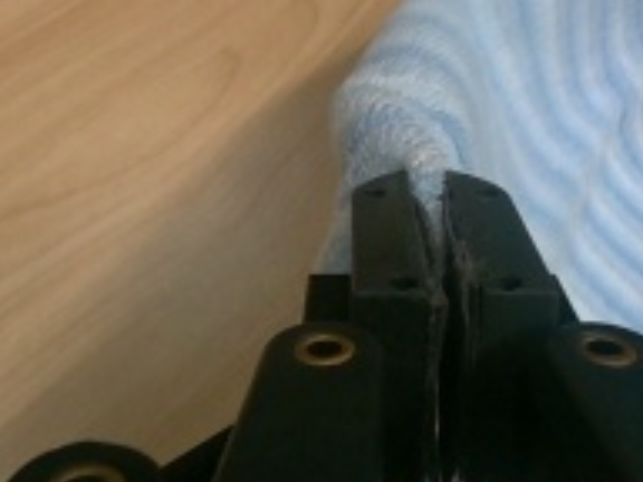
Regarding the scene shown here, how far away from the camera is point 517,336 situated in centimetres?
8.1

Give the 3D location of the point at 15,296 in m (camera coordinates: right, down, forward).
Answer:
(-0.077, 0.014, 0.189)

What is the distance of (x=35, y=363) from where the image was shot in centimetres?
18.2

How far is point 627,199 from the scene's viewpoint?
24.3 centimetres

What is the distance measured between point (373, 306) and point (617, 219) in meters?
0.182

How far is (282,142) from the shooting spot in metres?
0.233

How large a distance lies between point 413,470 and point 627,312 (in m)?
0.163

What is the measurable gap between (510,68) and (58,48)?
0.462 feet

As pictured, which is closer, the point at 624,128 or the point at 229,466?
the point at 229,466

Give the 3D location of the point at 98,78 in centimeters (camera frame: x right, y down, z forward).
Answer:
(-6.9, -5.1, 22.9)

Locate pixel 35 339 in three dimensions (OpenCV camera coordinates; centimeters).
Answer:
(-7.1, 2.4, 18.5)

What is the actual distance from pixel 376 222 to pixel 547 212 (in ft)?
0.443

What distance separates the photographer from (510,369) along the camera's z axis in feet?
0.266

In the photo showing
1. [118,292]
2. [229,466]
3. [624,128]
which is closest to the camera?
[229,466]

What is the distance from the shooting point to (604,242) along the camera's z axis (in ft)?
0.760

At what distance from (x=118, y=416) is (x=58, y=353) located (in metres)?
0.022

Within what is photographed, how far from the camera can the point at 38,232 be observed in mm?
199

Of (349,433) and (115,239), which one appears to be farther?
(115,239)

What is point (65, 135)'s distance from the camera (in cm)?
21.6

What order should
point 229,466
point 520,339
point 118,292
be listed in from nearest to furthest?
point 229,466 → point 520,339 → point 118,292

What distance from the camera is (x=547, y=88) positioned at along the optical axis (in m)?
0.222

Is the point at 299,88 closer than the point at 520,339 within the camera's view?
No

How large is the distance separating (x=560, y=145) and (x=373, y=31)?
8.4cm
